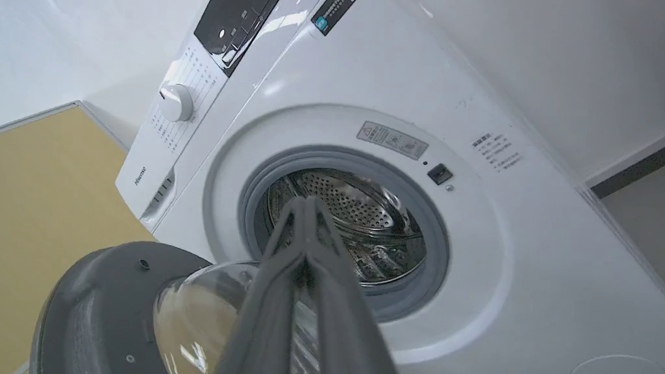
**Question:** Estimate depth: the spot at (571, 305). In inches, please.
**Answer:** 17.3 inches.

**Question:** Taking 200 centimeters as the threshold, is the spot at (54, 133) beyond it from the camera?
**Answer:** No.

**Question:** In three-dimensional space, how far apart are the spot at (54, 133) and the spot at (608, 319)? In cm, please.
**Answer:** 163.3 centimeters.

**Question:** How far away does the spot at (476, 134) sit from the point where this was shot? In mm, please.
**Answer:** 362 millimeters.

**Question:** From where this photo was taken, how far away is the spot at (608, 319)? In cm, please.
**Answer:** 43.4 centimeters.

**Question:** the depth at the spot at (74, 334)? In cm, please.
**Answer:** 22.9 centimeters.

